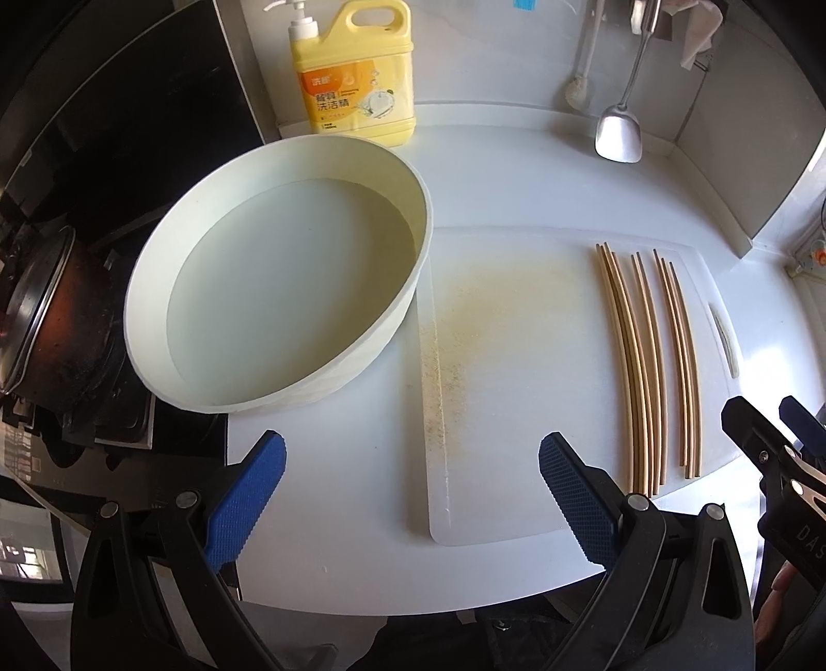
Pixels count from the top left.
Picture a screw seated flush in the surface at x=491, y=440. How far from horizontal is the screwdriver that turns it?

Approx. 89 deg

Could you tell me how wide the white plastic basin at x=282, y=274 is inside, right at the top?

Approx. 276 millimeters

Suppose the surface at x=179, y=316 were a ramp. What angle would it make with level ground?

Approx. 2 deg

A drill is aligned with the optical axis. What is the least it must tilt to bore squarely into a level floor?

Approx. 25 deg

